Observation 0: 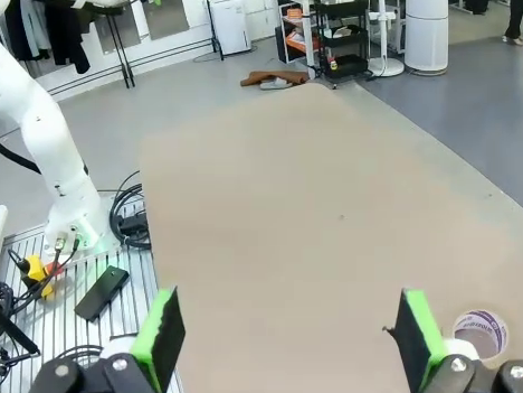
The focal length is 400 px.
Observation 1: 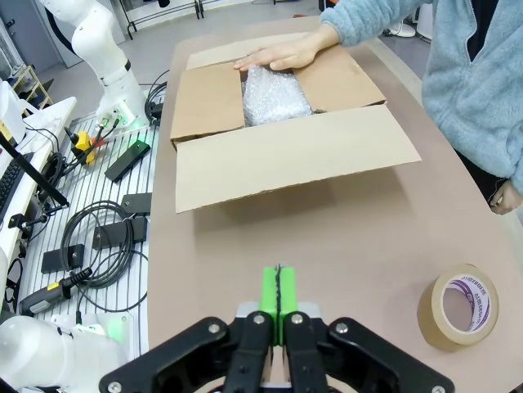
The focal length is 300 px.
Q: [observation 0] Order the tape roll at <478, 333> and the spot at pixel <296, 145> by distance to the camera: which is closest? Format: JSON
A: {"estimate": "tape roll at <478, 333>"}
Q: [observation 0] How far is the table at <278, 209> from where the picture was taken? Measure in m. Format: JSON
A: {"estimate_m": 0.78}
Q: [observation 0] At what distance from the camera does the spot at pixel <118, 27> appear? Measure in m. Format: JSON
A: {"estimate_m": 3.80}
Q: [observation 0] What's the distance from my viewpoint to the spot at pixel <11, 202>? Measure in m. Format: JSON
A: {"estimate_m": 2.58}
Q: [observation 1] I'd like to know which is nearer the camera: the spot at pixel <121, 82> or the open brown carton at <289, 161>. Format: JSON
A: {"estimate": "open brown carton at <289, 161>"}
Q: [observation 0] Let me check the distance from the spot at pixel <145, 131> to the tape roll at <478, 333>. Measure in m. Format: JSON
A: {"estimate_m": 2.91}
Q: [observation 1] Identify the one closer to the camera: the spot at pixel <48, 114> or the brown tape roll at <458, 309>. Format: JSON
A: {"estimate": "brown tape roll at <458, 309>"}
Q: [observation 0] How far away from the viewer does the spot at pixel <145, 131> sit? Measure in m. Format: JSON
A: {"estimate_m": 3.03}
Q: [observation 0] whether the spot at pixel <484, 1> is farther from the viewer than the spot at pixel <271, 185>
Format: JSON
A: {"estimate": true}
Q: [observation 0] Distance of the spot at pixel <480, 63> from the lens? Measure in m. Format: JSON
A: {"estimate_m": 3.31}
